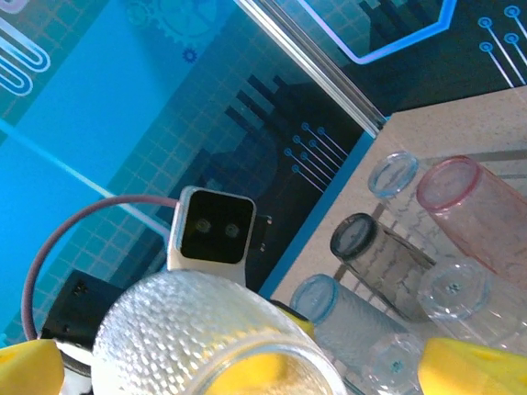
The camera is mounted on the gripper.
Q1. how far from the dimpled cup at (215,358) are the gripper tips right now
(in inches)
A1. 0.4 inches

